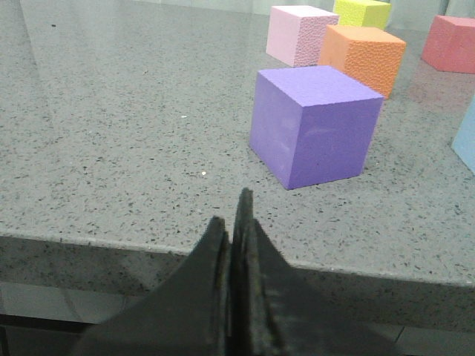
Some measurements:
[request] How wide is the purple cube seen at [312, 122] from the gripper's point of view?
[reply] 8 cm, roughly.
